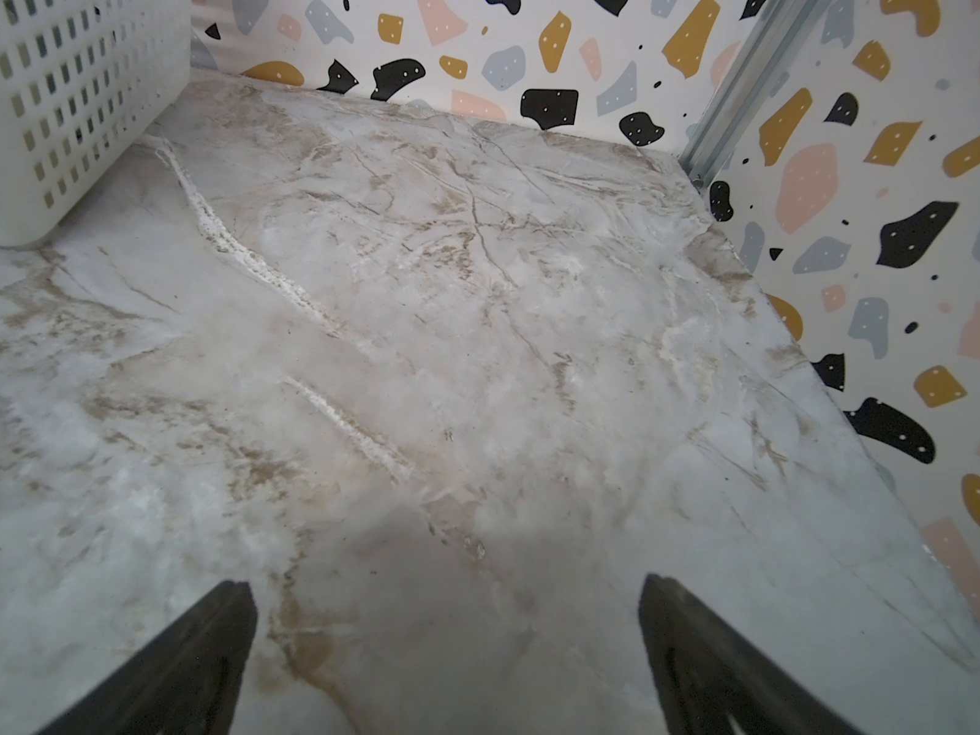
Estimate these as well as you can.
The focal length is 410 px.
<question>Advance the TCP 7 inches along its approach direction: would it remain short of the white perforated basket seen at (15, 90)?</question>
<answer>no</answer>
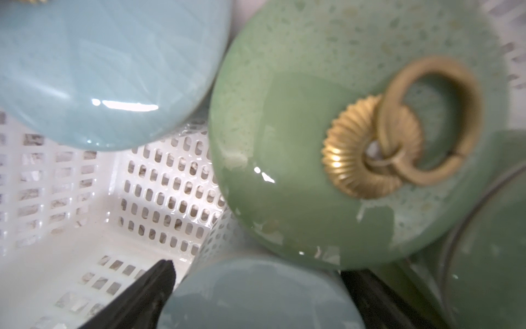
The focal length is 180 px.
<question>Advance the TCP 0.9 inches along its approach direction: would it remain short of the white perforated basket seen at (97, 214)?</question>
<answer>yes</answer>
